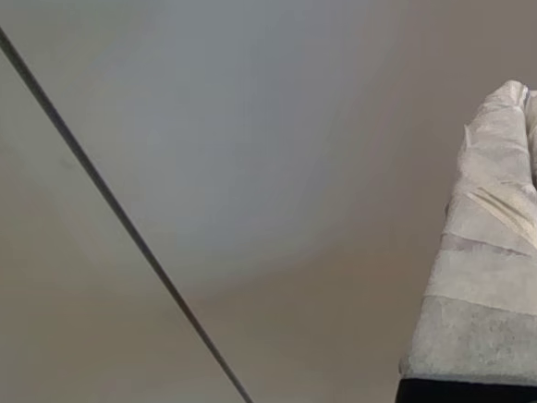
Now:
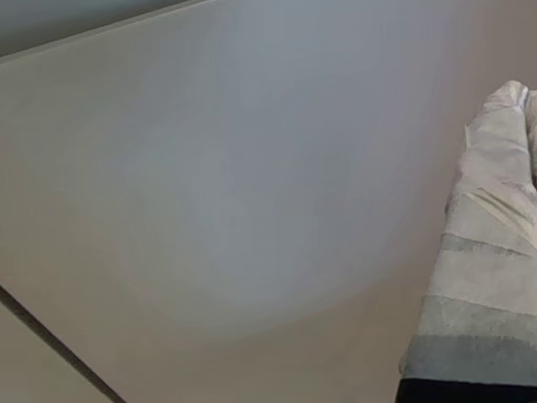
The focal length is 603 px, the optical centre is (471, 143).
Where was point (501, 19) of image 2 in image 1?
out of view
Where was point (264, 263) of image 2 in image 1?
[263, 81]
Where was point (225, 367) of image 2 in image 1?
[225, 196]
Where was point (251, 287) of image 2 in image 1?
[251, 106]
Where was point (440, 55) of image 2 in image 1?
out of view
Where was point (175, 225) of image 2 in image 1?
[179, 12]
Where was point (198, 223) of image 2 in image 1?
[201, 14]
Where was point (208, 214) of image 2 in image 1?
[210, 7]
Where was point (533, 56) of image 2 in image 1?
out of view
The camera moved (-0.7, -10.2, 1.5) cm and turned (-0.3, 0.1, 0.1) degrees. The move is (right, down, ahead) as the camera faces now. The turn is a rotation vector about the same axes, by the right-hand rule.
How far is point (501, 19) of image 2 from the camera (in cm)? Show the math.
In image 1: out of view, so can't triangulate
Depth by eye ≈ 32.3 cm
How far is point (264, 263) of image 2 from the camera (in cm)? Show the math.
In image 1: (263, 81)
Lens distortion: small
With the camera's turn undone = (263, 81) rotated by (0.3, -0.1, -0.1) degrees = (262, 78)
Disparity in y = 78 - 263 = -185 px
Pixels from centre = 78 - 143 = -65 px
Depth = (focal length × move down - pixels from centre × move ahead) / disparity = (603 × (-10.2) - (-65) × 1.5) / (-185) = (-6150.6 - (-97.5)) / (-185) = -6053.1 / (-185) = 32.7 cm
